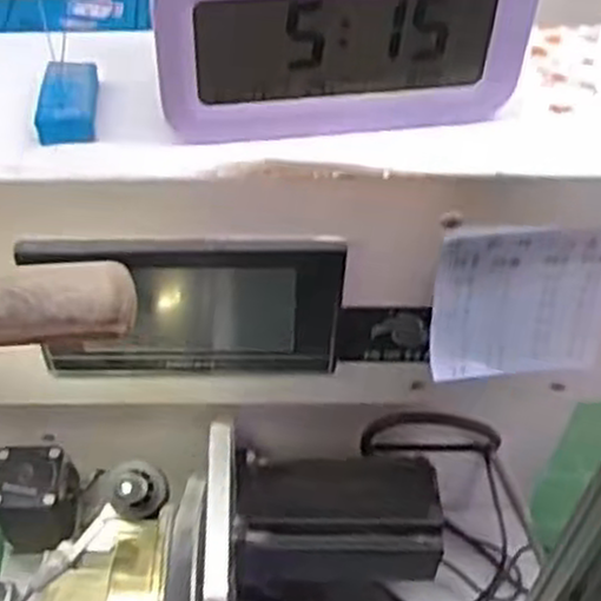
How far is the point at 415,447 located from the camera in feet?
1.80

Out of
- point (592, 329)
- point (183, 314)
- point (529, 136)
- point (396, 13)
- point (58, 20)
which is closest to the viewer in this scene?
point (396, 13)

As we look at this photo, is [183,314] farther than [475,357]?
Yes

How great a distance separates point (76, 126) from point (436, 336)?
177 mm

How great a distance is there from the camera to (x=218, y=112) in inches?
13.58

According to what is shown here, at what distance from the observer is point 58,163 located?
347 millimetres

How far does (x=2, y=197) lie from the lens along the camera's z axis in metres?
0.35

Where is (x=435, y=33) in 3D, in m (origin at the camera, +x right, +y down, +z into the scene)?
(0.049, -0.098, 0.333)

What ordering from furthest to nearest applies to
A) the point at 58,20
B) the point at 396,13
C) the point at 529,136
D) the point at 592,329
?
the point at 58,20 > the point at 592,329 > the point at 529,136 > the point at 396,13

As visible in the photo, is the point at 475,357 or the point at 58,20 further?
the point at 58,20

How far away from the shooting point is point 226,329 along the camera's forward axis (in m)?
0.47

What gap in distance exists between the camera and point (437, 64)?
1.126ft

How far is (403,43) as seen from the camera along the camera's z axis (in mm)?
334

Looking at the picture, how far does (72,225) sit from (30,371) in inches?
4.03

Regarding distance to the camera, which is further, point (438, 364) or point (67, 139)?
point (438, 364)

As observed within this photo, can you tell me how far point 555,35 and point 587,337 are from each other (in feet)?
0.44

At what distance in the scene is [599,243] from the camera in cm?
37.7

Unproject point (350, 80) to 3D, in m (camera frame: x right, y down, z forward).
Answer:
(0.019, -0.083, 0.343)

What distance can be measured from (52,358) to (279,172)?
0.15m

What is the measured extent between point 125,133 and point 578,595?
11.56 inches

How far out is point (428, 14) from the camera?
0.33 meters

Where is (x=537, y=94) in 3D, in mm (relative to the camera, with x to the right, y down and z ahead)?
(96, -84, 376)
